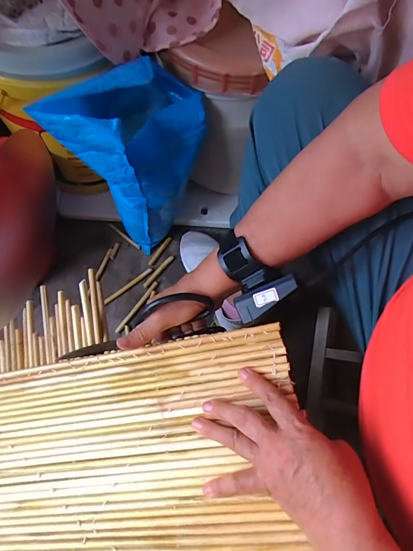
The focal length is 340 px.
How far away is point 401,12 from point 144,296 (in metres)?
0.619

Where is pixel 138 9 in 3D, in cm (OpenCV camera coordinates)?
(-9.1, -35.5, 45.5)

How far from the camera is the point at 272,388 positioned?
0.318 metres

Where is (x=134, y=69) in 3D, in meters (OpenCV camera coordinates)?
(-0.095, -0.269, 0.444)

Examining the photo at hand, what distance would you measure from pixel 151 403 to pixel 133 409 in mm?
23

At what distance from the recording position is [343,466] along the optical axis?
26.2 centimetres

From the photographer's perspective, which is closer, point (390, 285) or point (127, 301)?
point (390, 285)

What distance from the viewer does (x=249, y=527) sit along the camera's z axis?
1.008 ft

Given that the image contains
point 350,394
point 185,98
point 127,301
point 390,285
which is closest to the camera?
point 390,285

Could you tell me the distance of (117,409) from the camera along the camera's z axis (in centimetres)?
37.9

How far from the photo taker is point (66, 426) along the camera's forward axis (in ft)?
1.288

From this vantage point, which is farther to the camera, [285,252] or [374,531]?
[285,252]

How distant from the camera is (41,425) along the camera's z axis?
0.402m

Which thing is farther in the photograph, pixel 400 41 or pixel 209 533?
pixel 400 41

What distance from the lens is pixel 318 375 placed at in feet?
2.224

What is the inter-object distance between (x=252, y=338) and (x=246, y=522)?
0.165 metres

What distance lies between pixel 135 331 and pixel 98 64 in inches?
14.40

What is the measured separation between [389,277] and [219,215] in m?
0.480

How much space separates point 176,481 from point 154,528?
0.049 meters

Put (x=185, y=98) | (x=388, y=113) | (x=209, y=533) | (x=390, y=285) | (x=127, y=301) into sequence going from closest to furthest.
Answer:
1. (x=388, y=113)
2. (x=209, y=533)
3. (x=390, y=285)
4. (x=185, y=98)
5. (x=127, y=301)

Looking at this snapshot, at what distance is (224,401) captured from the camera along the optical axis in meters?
0.341

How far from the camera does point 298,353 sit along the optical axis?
0.696m

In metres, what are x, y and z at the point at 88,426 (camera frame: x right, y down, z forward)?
(-0.133, 0.171, 0.384)
